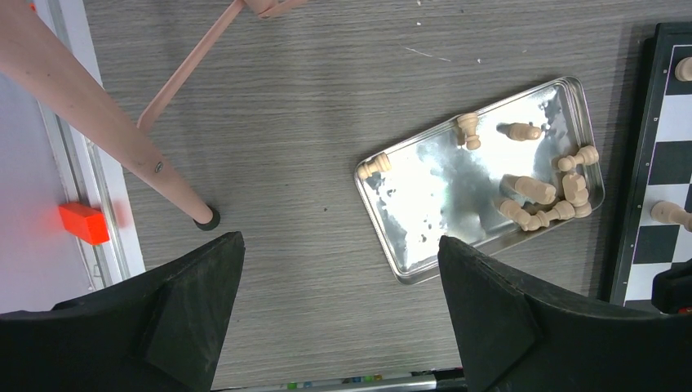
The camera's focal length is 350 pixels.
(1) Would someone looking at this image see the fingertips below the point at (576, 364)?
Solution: No.
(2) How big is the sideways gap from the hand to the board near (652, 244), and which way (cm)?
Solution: 26.9 cm to the right.
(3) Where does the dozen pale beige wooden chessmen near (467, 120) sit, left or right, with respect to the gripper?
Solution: Right.
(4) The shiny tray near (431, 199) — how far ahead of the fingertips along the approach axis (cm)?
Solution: Around 11.1 cm.
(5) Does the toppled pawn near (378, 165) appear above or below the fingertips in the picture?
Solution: Above.
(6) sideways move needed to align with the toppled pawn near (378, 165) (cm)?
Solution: 2.9 cm to the right.
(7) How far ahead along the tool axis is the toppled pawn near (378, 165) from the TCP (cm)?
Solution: Around 11.7 cm.
